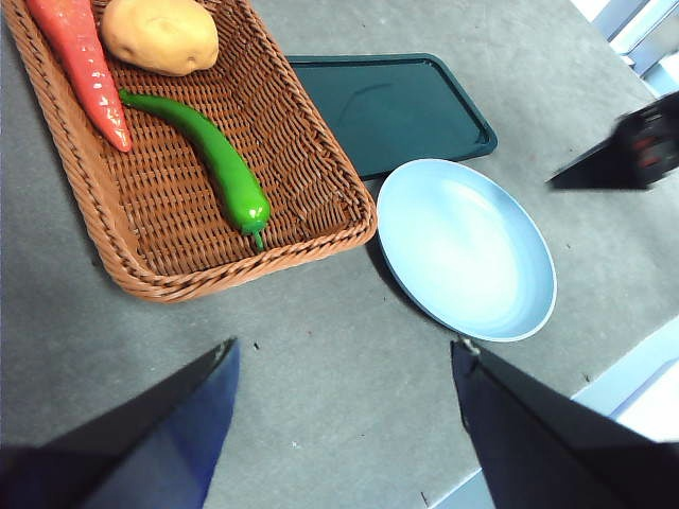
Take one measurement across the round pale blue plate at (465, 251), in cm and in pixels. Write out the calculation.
Real size ≈ 19.8 cm
Opposite edges: (389, 175), (541, 327)
Size in pixels = sqrt((541 - 389)^2 + (327 - 175)^2) = 215 px
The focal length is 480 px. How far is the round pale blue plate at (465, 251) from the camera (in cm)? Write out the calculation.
Depth = focal length * real size / size in pixels = 480 * 19.8 / 215 = 44.2 cm
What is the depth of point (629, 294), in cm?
55.6
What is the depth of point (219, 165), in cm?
36.3
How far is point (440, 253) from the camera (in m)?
0.462
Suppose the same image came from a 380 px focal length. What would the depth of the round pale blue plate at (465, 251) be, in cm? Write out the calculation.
Depth = focal length * real size / size in pixels = 380 * 19.8 / 215 = 35.0 cm
